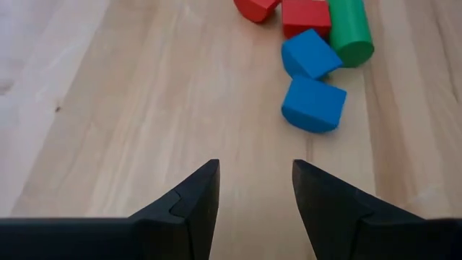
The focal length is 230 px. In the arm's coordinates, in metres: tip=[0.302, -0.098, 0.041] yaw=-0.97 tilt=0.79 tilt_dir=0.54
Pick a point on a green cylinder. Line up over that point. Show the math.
Green cylinder: at (351, 44)
Going straight down, the gripper lands at: (244, 192)
Error right in the image ≈ 0.078 m
Error up in the image ≈ 0.100 m
Image right, in the arm's axes = (cos(yaw), sin(yaw)) = (cos(-0.97), sin(-0.97)) = (0.565, -0.825)
Image up, in the arm's axes = (-sin(yaw), cos(yaw)) = (0.825, 0.565)
Move = error right × image right + error up × image up = 0.078 × (0.565, -0.825) + 0.100 × (0.825, 0.565) = (0.127, -0.008) m
Target = tip + move = (0.302, -0.098) + (0.127, -0.008) = (0.429, -0.106) m
Length of the move = √(0.127² + (-0.008)²) = 0.127 m
Lined up before moving (within 0.02 m)? 0.127 ≥ 0.02, so no
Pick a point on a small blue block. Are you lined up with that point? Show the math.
Small blue block: at (312, 60)
Going straight down, the gripper lands at: (244, 192)
Error right in the image ≈ 0.049 m
Error up in the image ≈ 0.090 m
Image right, in the arm's axes = (cos(yaw), sin(yaw)) = (cos(-0.97), sin(-0.97)) = (0.565, -0.825)
Image up, in the arm's axes = (-sin(yaw), cos(yaw)) = (0.825, 0.565)
Move = error right × image right + error up × image up = 0.049 × (0.565, -0.825) + 0.090 × (0.825, 0.565) = (0.102, 0.010) m
Target = tip + move = (0.302, -0.098) + (0.102, 0.010) = (0.404, -0.088) m
Length of the move = √(0.102² + 0.010²) = 0.102 m
Lined up (within 0.02 m)? 0.102 ≥ 0.02, so no
